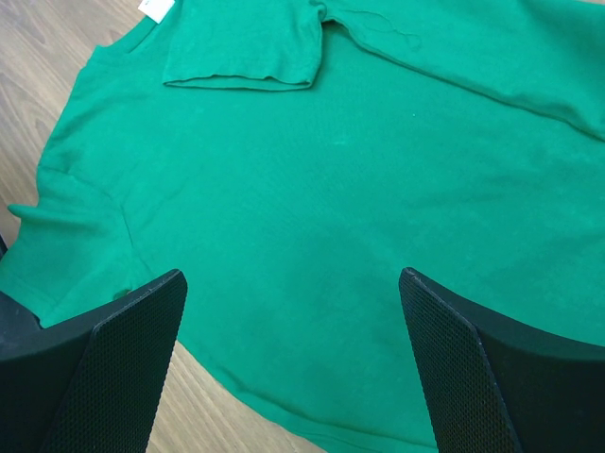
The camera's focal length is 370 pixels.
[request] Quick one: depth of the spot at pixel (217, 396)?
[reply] 287 mm
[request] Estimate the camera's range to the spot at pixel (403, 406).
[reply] 245 mm
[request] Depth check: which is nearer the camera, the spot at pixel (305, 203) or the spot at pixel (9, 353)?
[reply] the spot at pixel (9, 353)
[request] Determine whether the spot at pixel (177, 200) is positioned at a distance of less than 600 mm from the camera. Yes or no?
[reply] yes
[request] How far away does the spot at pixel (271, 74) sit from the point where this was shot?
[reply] 333 mm
